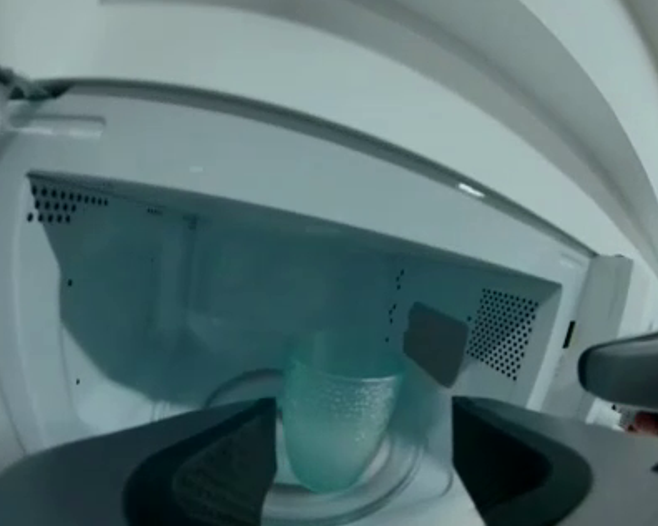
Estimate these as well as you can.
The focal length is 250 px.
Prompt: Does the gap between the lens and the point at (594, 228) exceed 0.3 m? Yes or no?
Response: yes

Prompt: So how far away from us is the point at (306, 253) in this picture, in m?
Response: Roughly 0.351 m.

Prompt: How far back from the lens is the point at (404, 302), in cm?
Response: The point at (404, 302) sits about 31.7 cm away.

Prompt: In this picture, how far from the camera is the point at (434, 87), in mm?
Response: 394 mm or so.

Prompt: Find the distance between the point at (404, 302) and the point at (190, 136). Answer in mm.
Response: roughly 297 mm

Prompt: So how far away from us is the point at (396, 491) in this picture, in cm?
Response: The camera is 14.0 cm from the point at (396, 491).

